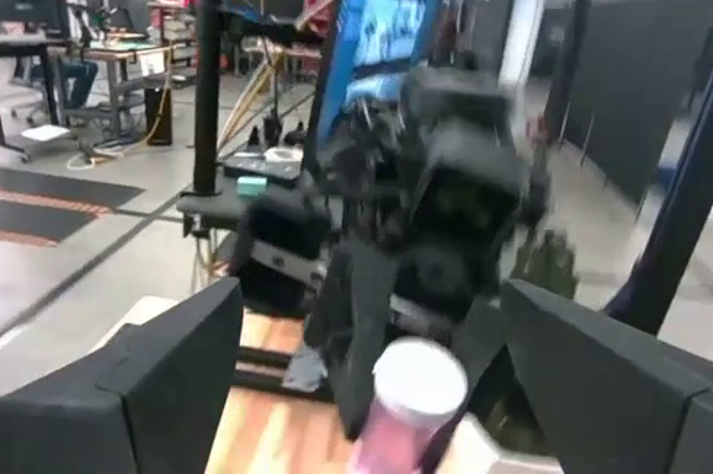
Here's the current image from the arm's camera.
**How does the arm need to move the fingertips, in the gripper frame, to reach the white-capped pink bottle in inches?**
right by 0.6, down by 1.4, forward by 0.6

